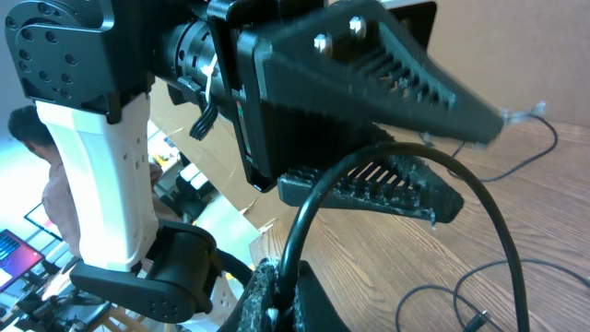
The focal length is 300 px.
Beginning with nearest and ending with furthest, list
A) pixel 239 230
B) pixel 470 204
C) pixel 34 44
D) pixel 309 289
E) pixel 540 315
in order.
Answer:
pixel 309 289, pixel 34 44, pixel 540 315, pixel 470 204, pixel 239 230

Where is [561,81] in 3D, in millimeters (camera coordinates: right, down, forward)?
(533, -164, 586)

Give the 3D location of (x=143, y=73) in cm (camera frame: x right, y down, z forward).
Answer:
(-10.0, -6.1, 19.9)

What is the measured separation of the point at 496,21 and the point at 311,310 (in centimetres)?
77.8

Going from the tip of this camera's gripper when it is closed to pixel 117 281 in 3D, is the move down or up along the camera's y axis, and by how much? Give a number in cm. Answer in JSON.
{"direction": "down", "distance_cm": 8.4}

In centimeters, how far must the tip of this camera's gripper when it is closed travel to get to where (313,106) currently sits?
5.7

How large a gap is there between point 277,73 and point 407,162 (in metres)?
0.074

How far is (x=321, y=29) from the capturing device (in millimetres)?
112

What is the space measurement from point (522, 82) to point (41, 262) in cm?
388.6

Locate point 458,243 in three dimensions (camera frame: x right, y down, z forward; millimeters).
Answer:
(328, 155, 586)

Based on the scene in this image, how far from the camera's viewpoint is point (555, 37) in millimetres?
545

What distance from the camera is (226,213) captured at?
3.121 m

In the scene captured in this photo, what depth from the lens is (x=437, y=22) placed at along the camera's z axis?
0.767m

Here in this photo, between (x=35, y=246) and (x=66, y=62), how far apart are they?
4.014m

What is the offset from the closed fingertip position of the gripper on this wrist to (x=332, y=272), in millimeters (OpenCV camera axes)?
(97, 227, 630)

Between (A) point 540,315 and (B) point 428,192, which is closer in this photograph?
(B) point 428,192

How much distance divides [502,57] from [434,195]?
0.728 m

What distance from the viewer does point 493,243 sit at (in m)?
0.544

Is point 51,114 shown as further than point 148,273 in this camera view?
No

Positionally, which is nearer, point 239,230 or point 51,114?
point 51,114

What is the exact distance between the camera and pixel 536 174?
59.1cm

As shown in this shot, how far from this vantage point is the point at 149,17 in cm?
18.7

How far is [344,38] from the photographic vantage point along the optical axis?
4.62 inches

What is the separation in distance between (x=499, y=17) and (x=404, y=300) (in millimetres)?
602

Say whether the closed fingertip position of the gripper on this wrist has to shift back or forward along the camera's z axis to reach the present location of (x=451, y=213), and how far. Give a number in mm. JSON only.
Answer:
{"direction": "forward", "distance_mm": 28}

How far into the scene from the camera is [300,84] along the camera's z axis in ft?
0.340

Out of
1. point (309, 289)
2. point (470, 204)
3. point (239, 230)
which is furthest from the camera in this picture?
point (239, 230)
